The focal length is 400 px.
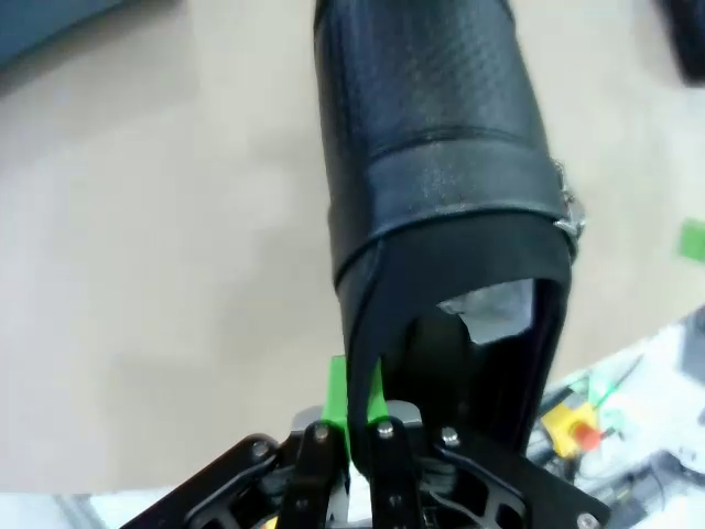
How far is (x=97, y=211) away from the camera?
267 millimetres

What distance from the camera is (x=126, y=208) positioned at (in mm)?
271

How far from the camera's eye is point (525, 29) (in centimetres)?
28.8

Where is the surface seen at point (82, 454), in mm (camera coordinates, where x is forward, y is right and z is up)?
(308, -276, -186)

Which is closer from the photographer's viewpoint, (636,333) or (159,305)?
(159,305)

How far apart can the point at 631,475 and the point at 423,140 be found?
0.943 metres

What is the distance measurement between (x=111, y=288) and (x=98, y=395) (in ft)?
0.350

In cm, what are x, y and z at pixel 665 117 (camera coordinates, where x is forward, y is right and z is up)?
(33.5, 36.0, 17.7)

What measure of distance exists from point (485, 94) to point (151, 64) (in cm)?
25.8

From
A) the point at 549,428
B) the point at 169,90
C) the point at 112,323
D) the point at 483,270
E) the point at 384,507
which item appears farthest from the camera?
the point at 549,428

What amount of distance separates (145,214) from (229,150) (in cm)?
8.2

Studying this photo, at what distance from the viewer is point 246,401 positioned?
325 mm

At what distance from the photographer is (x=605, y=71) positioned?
310mm

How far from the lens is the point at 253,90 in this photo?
26.8 cm

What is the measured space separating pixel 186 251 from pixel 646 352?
0.703m

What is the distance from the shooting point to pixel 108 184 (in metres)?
0.264

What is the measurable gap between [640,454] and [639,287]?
37.4 centimetres

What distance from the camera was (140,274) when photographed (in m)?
0.285

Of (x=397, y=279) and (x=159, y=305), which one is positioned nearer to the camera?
(x=397, y=279)

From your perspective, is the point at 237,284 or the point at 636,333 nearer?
the point at 237,284

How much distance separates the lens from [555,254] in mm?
106

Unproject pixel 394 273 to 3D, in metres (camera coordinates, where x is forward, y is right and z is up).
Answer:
(0.105, 0.011, -0.001)

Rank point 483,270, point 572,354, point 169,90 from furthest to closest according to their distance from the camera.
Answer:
point 572,354 → point 169,90 → point 483,270
